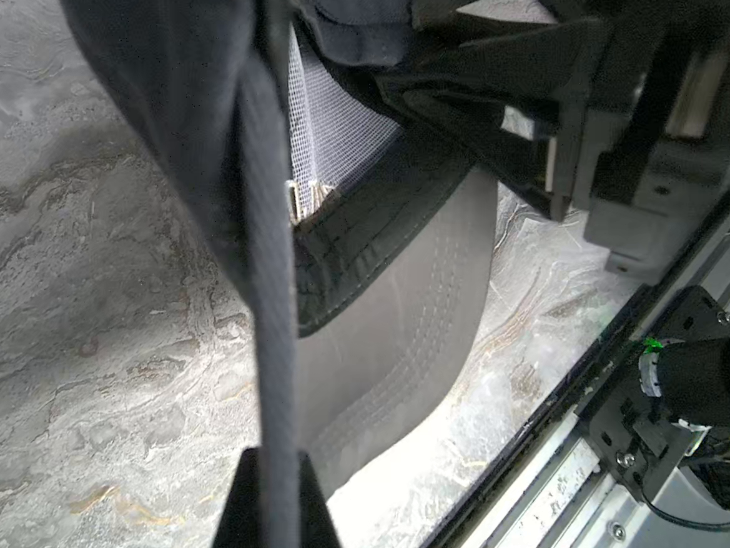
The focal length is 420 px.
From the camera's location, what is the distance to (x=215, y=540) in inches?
2.72

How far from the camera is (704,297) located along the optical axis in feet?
1.57

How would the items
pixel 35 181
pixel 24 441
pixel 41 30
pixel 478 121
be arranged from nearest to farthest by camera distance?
pixel 478 121 → pixel 24 441 → pixel 35 181 → pixel 41 30

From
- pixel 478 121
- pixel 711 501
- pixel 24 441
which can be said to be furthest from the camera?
pixel 711 501

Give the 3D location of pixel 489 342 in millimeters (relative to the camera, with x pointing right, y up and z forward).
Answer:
(100, -52, 394)

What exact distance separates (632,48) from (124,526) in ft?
1.12

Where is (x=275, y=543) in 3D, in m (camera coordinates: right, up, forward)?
(-0.014, -0.037, 0.064)

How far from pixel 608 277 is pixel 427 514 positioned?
0.27m

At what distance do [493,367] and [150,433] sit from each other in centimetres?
27.9

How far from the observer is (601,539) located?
0.39 metres

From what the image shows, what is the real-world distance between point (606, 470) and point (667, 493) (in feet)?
0.17

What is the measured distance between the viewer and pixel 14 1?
0.984ft

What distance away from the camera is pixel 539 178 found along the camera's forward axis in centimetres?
17.3

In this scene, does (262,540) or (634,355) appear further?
(634,355)

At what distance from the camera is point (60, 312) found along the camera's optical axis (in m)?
0.27

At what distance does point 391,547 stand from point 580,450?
0.18 m

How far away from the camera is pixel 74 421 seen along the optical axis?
261 mm

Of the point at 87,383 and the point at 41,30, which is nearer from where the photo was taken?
the point at 87,383

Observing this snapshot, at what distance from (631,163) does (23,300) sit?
0.35 meters

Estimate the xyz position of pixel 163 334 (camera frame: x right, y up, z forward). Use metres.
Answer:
(-0.152, -0.042, 0.294)

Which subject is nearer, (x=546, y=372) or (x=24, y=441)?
(x=24, y=441)

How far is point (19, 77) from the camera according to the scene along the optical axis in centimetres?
28.9

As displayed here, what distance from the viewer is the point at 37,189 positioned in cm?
27.9
